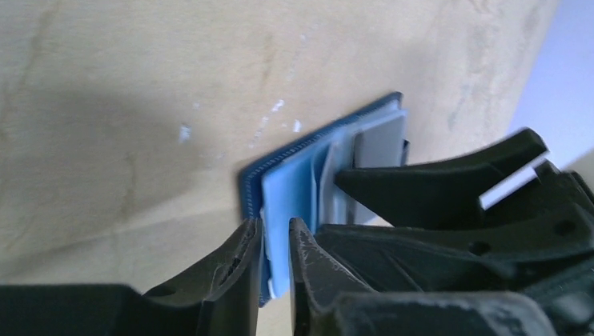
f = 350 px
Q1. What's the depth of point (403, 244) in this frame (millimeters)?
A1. 167

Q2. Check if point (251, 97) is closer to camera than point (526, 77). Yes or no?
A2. yes

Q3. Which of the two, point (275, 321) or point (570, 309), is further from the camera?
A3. point (275, 321)

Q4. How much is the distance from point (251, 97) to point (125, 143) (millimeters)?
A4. 61

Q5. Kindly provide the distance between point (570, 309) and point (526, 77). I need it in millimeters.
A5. 584

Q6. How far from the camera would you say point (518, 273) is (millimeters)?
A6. 147

